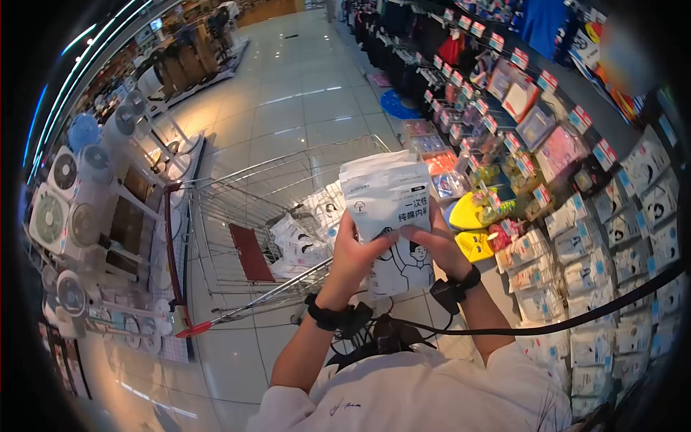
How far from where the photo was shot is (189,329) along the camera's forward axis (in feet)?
1.315

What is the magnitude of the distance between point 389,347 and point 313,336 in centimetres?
20.6

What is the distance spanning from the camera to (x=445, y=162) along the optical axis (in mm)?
1549

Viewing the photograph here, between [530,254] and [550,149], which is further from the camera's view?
[530,254]

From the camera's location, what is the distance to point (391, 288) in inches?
13.41

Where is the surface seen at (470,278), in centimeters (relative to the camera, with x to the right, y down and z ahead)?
(18.3, 9.5, 31.7)

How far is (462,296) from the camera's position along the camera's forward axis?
12.60 inches

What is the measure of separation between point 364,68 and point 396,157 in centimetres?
249.0

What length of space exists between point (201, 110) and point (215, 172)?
4.309 feet

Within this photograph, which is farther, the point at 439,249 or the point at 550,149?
the point at 550,149

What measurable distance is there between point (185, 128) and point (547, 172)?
3493mm

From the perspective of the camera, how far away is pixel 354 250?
1.031 ft

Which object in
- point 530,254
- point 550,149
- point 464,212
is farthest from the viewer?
point 464,212

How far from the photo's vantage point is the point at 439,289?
0.319 m

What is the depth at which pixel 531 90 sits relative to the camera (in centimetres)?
61.8

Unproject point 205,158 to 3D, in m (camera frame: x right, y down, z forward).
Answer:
(-1.544, -0.626, 1.802)

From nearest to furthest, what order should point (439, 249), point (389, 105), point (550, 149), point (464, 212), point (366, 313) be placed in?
point (439, 249)
point (366, 313)
point (550, 149)
point (464, 212)
point (389, 105)

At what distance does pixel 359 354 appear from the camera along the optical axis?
1.427 feet

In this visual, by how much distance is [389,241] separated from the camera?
31.5cm

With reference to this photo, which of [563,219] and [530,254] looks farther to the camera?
[530,254]

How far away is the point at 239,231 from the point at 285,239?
22.3 cm

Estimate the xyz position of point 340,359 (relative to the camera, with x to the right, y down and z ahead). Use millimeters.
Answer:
(-39, 323, 441)

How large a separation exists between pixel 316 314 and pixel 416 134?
164.6 cm
